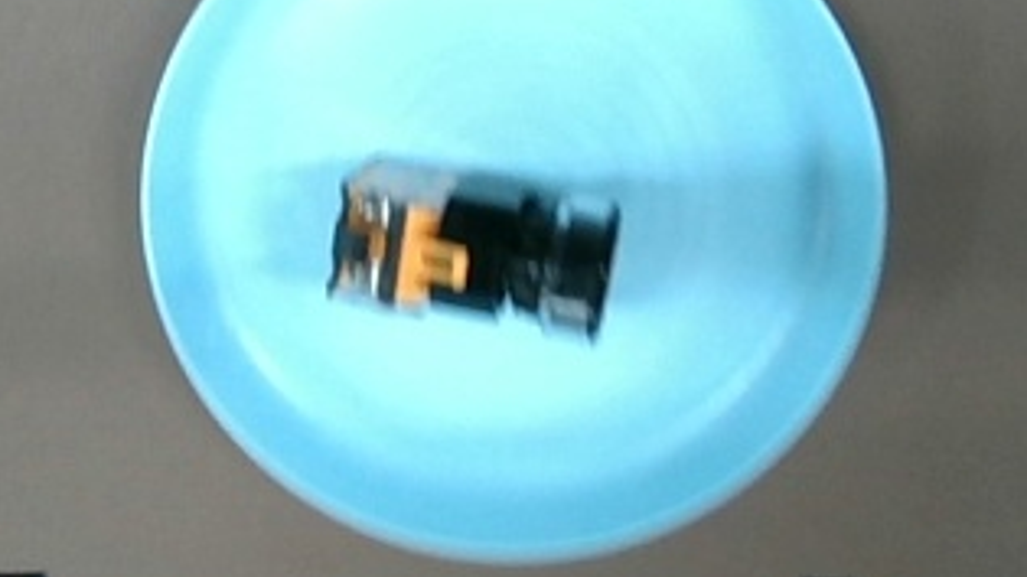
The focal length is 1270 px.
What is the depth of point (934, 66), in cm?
32.1
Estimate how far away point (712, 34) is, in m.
0.31
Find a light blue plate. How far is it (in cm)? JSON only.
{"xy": [552, 11], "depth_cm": 31.3}
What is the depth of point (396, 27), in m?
0.32
